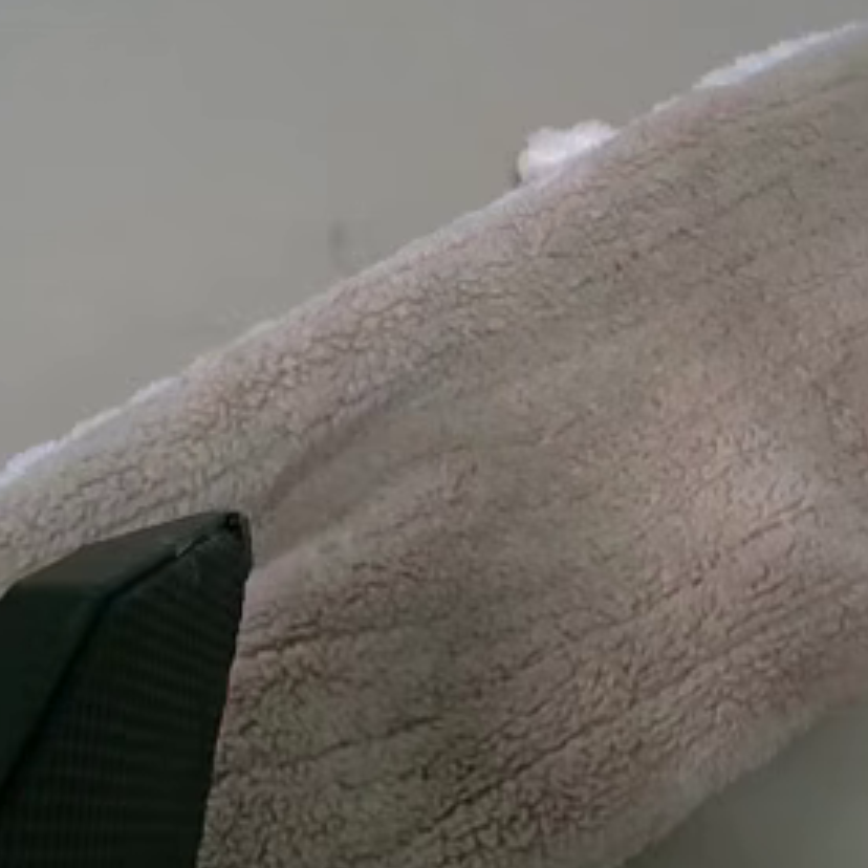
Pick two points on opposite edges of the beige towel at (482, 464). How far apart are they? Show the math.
Real size: about 7.2 cm
Opposite edges: (380, 266), (668, 825)
Size in the image = sqrt((668 - 380)^2 + (825 - 266)^2) = 629 px
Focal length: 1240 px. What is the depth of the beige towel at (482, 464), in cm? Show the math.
Depth = focal length * real size / size in the image = 1240 * 7.2 / 629 = 14.2 cm
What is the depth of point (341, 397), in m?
0.141
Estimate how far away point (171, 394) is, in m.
0.135
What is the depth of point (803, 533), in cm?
13.9
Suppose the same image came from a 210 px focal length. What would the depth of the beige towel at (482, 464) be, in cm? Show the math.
Depth = focal length * real size / size in the image = 210 * 7.2 / 629 = 2.4 cm
